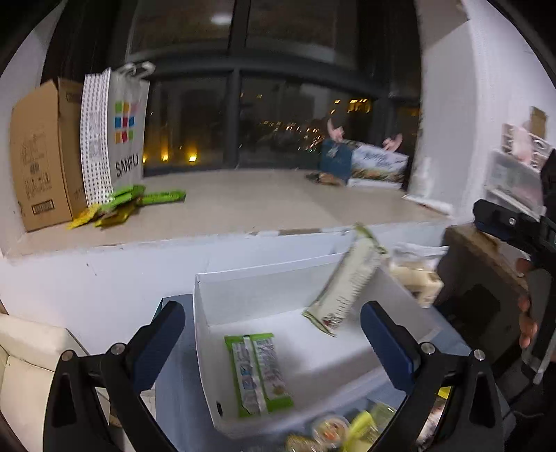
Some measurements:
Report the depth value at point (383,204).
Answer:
0.585 metres
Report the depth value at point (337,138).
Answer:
0.794 metres
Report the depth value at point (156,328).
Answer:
0.077 metres
